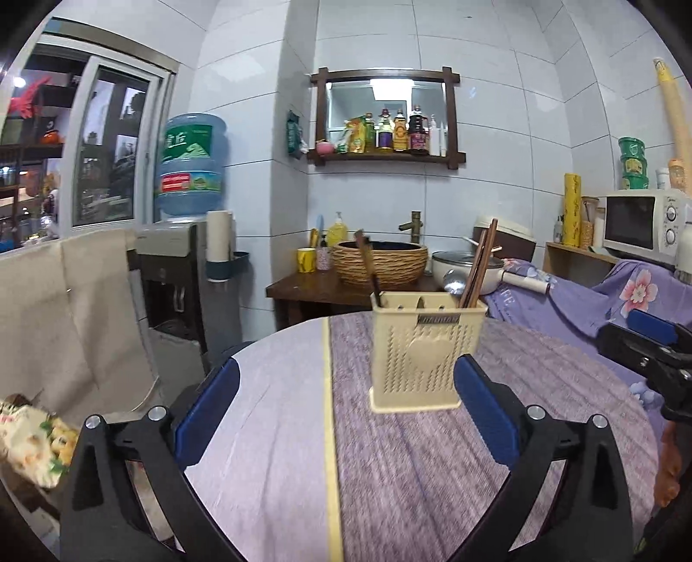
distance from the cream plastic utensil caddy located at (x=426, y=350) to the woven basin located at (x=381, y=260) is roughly 0.599 metres
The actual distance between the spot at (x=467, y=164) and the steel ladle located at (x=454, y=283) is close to 1.058 metres.
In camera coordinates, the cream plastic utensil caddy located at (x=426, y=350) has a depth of 0.306 metres.
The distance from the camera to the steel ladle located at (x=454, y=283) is 0.363 metres.
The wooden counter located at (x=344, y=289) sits 0.968 metres from the camera.
